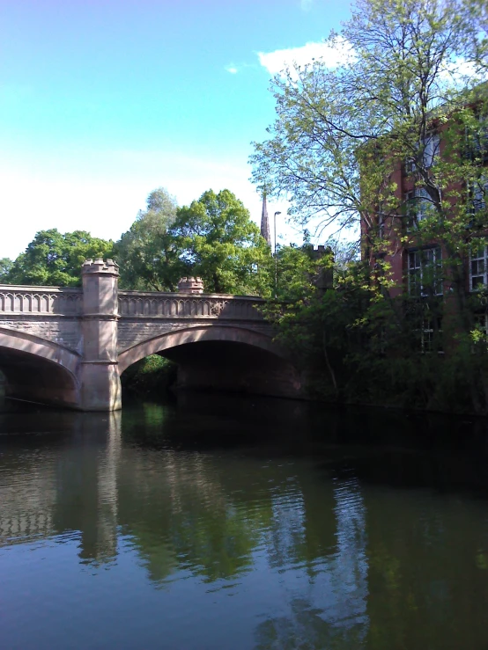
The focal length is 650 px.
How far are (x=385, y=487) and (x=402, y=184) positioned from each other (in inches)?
625

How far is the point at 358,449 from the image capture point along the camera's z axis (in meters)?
14.3

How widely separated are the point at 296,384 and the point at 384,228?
7580 mm

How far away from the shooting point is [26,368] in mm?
24188

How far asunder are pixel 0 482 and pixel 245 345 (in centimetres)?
1450

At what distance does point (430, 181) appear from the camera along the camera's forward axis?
58.6 feet

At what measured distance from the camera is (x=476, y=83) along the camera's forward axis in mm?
15672

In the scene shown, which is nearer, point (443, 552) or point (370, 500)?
point (443, 552)

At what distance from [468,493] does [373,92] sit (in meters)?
11.6

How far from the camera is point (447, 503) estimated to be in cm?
943

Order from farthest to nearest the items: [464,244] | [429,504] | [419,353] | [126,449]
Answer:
1. [419,353]
2. [464,244]
3. [126,449]
4. [429,504]

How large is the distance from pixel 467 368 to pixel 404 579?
12.2 meters

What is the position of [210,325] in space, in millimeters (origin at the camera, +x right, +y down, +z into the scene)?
(-1179, 0, 22625)

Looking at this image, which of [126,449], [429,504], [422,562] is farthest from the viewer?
[126,449]

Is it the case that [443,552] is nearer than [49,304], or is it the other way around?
[443,552]

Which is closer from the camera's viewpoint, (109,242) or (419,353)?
(419,353)

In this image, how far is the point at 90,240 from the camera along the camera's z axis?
4466 centimetres

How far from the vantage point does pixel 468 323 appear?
59.3 ft

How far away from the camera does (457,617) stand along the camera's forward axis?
223 inches

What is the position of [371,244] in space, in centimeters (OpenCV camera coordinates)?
(398, -253, 2036)

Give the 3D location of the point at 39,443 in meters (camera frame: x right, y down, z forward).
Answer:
(-4.74, 2.75, 15.07)

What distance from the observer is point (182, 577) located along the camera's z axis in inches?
262

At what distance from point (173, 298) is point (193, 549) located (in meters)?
14.7
